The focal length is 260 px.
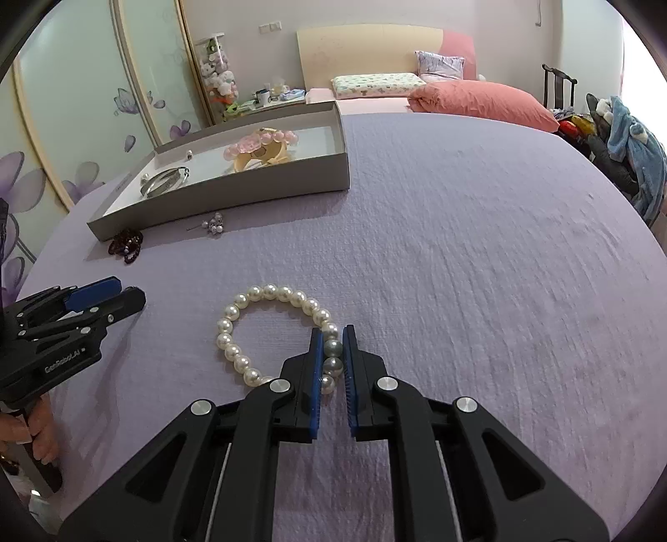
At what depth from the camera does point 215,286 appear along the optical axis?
0.164 m

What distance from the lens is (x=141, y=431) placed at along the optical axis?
3.87 inches

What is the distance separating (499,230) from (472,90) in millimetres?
1143

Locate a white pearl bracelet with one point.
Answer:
(267, 329)

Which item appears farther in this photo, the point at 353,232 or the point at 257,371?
the point at 353,232

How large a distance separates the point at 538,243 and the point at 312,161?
192mm

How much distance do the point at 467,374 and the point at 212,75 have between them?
7.408 ft

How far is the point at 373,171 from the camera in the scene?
233mm

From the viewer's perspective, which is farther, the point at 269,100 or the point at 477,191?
the point at 269,100

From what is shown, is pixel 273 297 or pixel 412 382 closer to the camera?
pixel 412 382

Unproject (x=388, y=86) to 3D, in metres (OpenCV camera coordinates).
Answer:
(0.369, -1.233, 1.370)

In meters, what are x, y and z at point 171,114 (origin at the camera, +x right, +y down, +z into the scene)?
(-1.112, -1.075, 1.260)

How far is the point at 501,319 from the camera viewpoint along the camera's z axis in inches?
4.86

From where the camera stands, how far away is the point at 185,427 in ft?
0.167

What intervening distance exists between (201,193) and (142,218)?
87 mm

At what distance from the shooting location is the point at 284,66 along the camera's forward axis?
62.48 inches

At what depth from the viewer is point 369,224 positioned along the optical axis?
0.605ft

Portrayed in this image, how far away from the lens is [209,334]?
140mm
